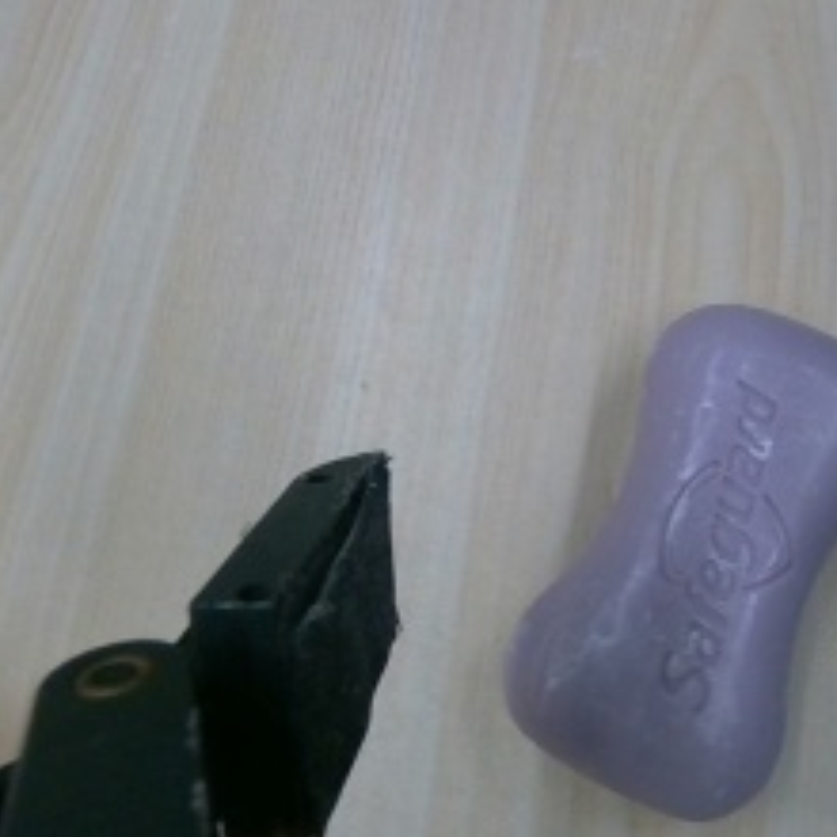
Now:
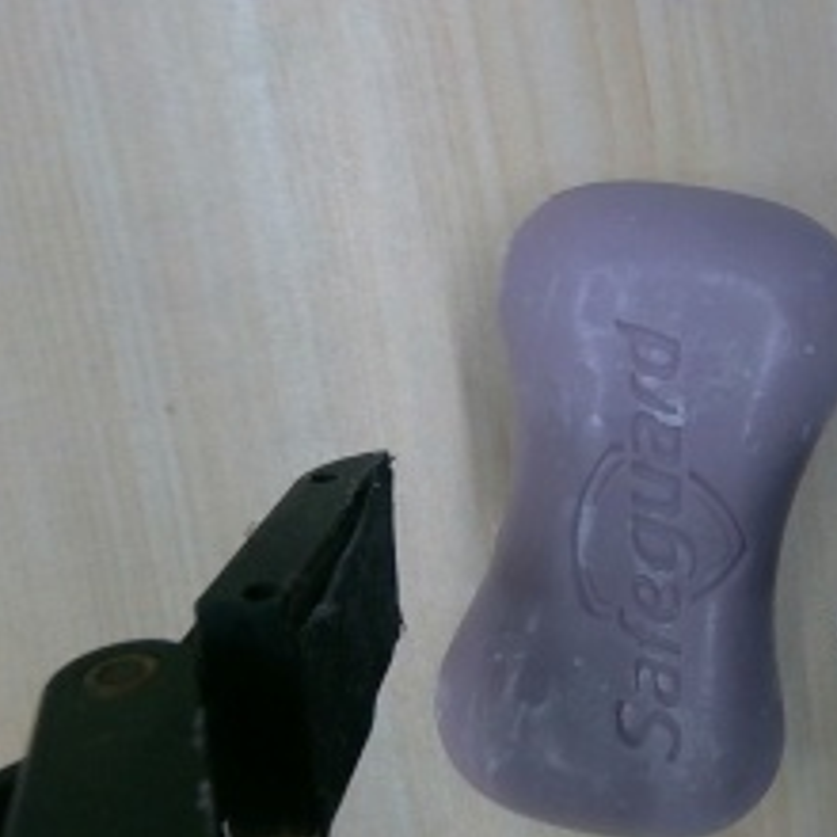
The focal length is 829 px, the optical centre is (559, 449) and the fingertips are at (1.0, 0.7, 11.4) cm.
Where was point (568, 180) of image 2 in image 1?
[715, 302]
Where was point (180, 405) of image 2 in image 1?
[374, 384]
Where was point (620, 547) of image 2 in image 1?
[700, 534]
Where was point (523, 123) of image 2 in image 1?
[686, 270]
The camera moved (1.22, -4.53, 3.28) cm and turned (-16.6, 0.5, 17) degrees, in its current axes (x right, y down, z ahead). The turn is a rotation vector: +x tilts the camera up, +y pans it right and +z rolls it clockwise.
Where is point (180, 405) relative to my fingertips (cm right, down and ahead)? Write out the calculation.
Same point in image 1: (374, 384)
Lens distortion: small
Corrected for the turn = (374, 384) rotated by (16.6, -0.5, -17) degrees = (307, 197)
Parallax in y = 197 - 405 = -208 px
Pixels from centre = 197 - 449 = -252 px
Depth = (focal length * move down - pixels from centre * move ahead) / parallax = (829 * (-4.53) - (-252) * 3.28) / (-208) = (-3755.37 - (-826.56)) / (-208) = -2928.81 / (-208) = 14.1 cm
Right of the camera = (x - centre x) * depth / focal length = (180 - 559) * 14.1 / 829 = -6.4 cm
Down from the camera = (y - centre y) * depth / focal length = (405 - 449) * 14.1 / 829 = -0.7 cm
Offset = (right, down, depth) - fingertips = (-6.4, -0.7, 14.1) - (1.0, 0.7, 11.4) = (-7.4, -1.4, 2.7) cm
Between the fingers? no
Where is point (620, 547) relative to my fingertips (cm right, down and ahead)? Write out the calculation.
Same point in image 1: (700, 534)
Lens distortion: small
Corrected for the turn = (700, 534) rotated by (16.6, -0.5, -17) degrees = (678, 250)
Parallax in y = 250 - 547 = -297 px
Pixels from centre = 250 - 449 = -199 px
Depth = (focal length * move down - pixels from centre * move ahead) / parallax = (829 * (-4.53) - (-199) * 3.28) / (-297) = (-3755.37 - (-652.72)) / (-297) = -3102.65 / (-297) = 10.4 cm
Right of the camera = (x - centre x) * depth / focal length = (620 - 559) * 10.4 / 829 = 0.8 cm
Down from the camera = (y - centre y) * depth / focal length = (547 - 449) * 10.4 / 829 = 1.2 cm
Offset = (right, down, depth) - fingertips = (0.8, 1.2, 10.4) - (1.0, 0.7, 11.4) = (-0.2, 0.5, -1.0) cm
Between the fingers? yes
